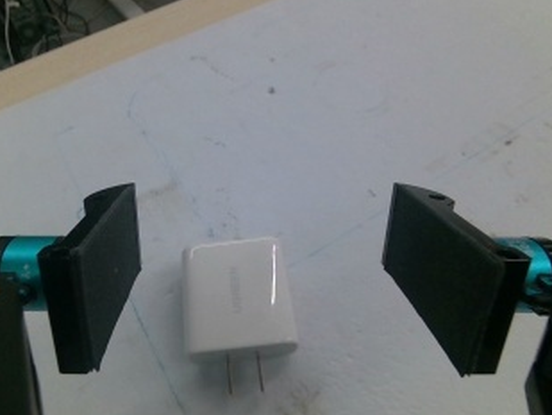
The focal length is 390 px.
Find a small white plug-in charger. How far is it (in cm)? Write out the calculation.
Pixel: (238, 303)
Opposite edges: (185, 322), (291, 310)
Span in pixels = √((291 − 185)² + (322 − 310)²) = 107 px
Physical span ≈ 4.4 cm
Depth = focal length × physical span / span in pixels = 390 × 4.4 / 107 = 16.0 cm
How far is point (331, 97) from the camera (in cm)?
26.0
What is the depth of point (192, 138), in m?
0.247
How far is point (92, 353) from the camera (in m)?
0.073
